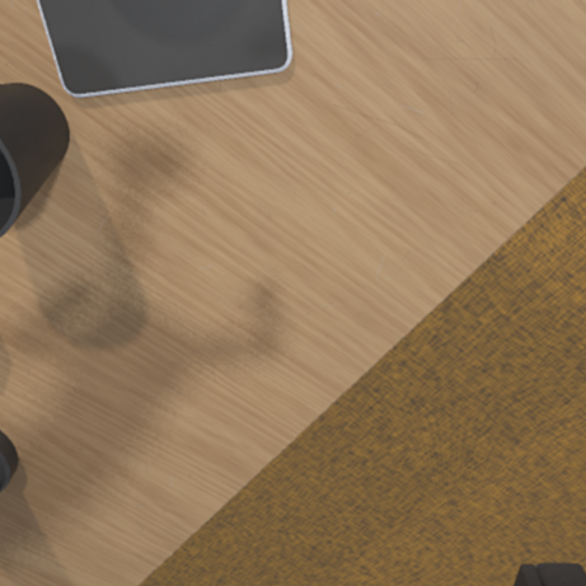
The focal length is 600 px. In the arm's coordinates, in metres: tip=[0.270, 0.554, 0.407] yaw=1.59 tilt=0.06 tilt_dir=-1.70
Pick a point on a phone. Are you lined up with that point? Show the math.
Phone: at (163, 42)
Where the gripper would land: (299, 127)
Offset right in the image ≈ -0.083 m
Offset up in the image ≈ 0.051 m
Image right, in the arm's axes = (cos(yaw), sin(yaw)) = (cos(1.59), sin(1.59)) = (-0.019, 1.000)
Image up, in the arm's axes = (-sin(yaw), cos(yaw)) = (-1.000, -0.019)
Move = offset right × image right + offset up × image up = -0.083 × (-0.019, 1.000) + 0.051 × (-1.000, -0.019) = (-0.049, -0.084) m
New position = tip + move = (0.270, 0.554) + (-0.049, -0.084) = (0.221, 0.470) m
Length of the move = √((-0.049)² + (-0.084)²) = 0.097 m
Lined up (within 0.02 m)? 0.097 ≥ 0.02, so no
